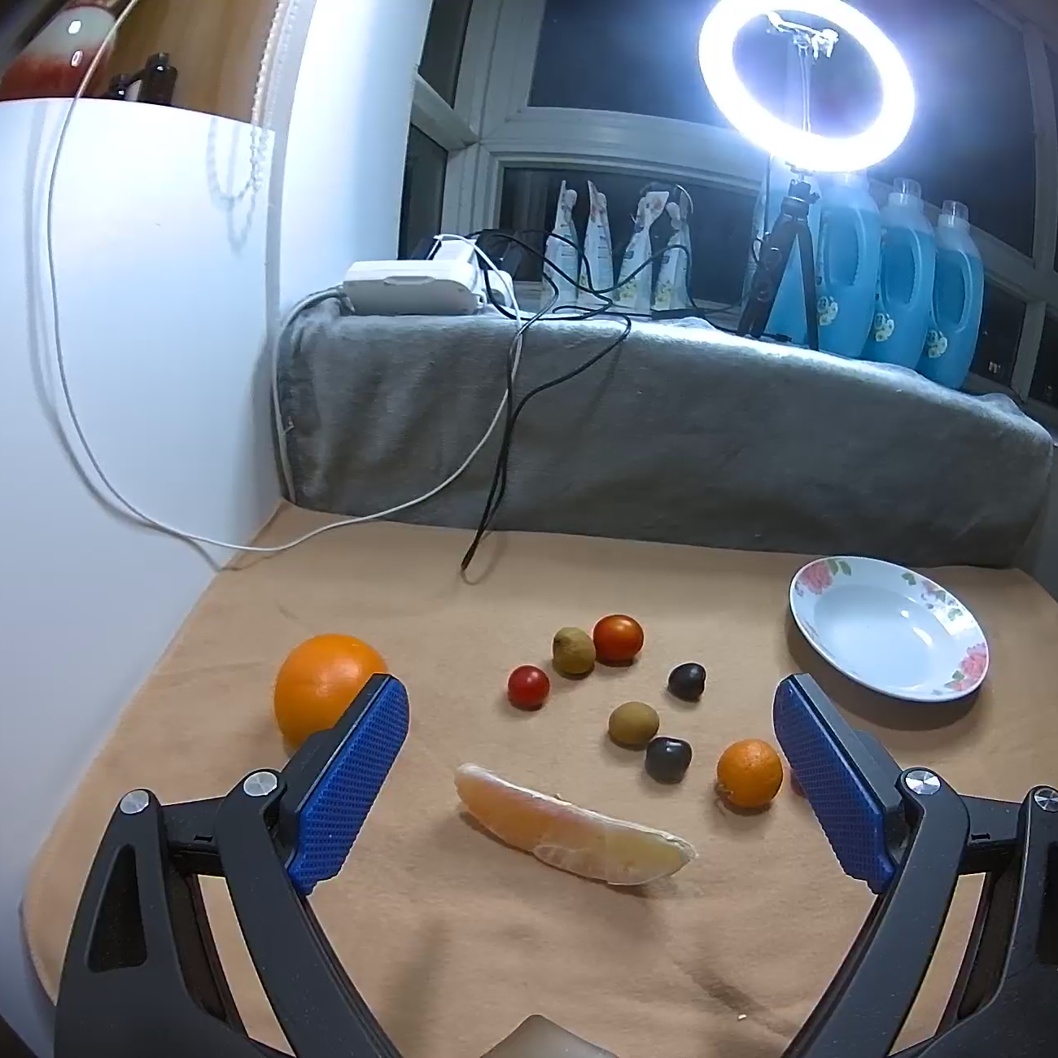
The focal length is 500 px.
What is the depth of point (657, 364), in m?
0.381
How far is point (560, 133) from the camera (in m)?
0.829
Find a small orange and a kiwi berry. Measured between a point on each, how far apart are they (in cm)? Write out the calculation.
Small orange: pixel (750, 772), depth ≈ 22.1 cm
Kiwi berry: pixel (574, 651), depth ≈ 30.4 cm
Offset in the image plane ≈ 10.1 cm
Depth offset = 30.4 - 22.1 = 8.3 cm
Straight-line distance = √(offset in the image plane² + depth offset²) = √(10.1² + 8.3²) = 13.1 cm
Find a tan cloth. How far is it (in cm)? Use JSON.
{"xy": [455, 935], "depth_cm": 15.8}
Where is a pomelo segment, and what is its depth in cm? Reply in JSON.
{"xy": [571, 823], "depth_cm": 18.9}
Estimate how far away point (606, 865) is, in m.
0.183
